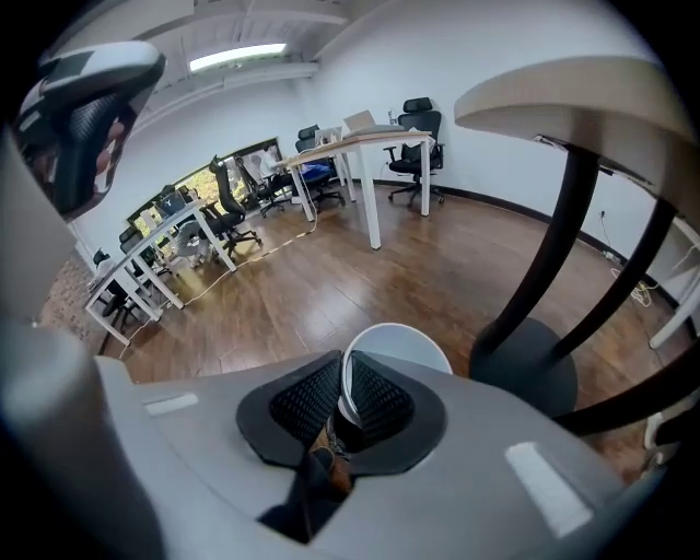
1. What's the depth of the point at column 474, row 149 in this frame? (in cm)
99.8 cm
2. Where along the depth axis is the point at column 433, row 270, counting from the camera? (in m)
0.767 m
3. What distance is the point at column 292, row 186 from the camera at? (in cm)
209.7 cm
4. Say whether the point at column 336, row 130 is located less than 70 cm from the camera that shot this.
No
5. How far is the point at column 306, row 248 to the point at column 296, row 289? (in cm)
41.8 cm
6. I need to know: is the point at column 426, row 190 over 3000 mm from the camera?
No
